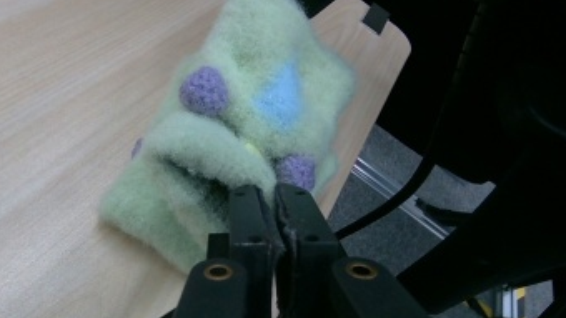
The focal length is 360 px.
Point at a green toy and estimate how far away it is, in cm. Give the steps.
Pixel: (252, 122)
Edges: (167, 260), (312, 30)
Size in pixels = √((312 - 167)² + (260 - 30)²) = 272 px
True size ≈ 11.2 cm
Distance = focal length · true size / size in pixels = 360 · 11.2 / 272 = 14.8 cm
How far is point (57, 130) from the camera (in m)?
0.159
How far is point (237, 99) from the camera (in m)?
0.138
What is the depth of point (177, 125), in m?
0.120
